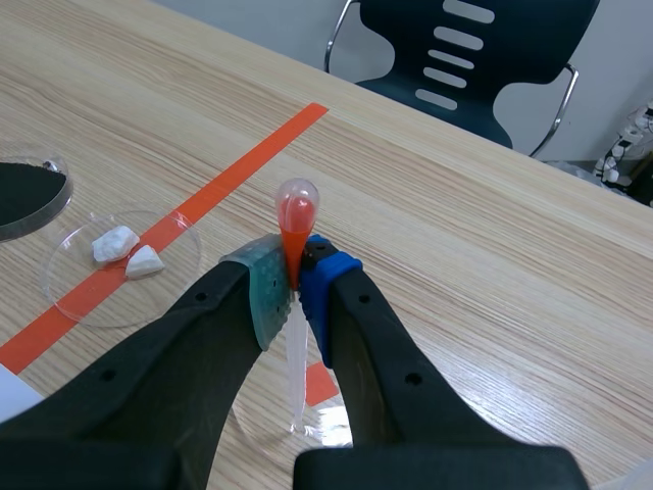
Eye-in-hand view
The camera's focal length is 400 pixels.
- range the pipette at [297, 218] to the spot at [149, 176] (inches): 9.5
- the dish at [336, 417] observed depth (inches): 8.3
